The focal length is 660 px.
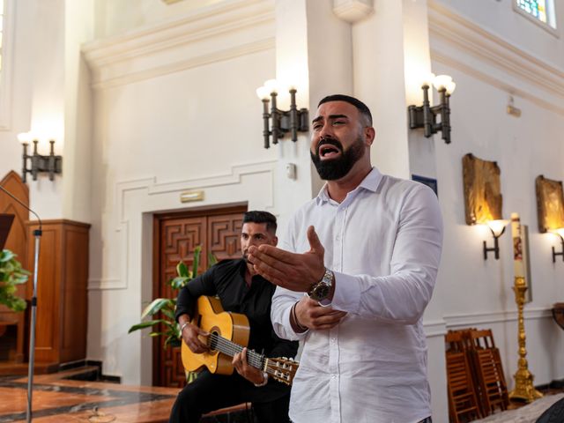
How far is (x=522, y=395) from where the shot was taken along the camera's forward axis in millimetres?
6980

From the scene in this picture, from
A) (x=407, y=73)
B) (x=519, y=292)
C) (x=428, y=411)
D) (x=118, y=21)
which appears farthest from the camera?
(x=118, y=21)

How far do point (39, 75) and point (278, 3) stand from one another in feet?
11.7

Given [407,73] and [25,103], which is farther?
[25,103]

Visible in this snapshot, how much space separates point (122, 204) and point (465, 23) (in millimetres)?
4464

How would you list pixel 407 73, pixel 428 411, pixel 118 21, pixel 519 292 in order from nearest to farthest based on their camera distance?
pixel 428 411 < pixel 407 73 < pixel 519 292 < pixel 118 21

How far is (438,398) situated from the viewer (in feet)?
18.5

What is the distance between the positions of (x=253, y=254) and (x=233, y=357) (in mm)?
2429

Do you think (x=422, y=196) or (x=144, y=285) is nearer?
(x=422, y=196)

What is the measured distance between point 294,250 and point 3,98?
7.74 metres

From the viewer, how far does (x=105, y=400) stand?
19.1 feet

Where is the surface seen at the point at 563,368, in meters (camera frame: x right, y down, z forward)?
(3.52, 1.97, 8.28)

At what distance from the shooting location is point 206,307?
4.23 meters

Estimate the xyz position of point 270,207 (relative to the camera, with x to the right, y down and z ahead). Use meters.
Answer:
(-0.12, -0.04, 6.81)

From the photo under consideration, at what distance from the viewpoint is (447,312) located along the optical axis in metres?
6.63

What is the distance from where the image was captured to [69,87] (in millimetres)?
8164

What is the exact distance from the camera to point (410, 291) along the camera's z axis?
167 cm

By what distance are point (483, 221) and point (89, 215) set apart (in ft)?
15.5

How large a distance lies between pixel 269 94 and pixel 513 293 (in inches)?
149

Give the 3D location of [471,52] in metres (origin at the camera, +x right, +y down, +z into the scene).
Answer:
(2.12, -1.78, 7.41)

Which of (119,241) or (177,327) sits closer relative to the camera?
(177,327)

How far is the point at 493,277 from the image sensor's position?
290 inches

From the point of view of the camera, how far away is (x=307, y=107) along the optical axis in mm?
5859
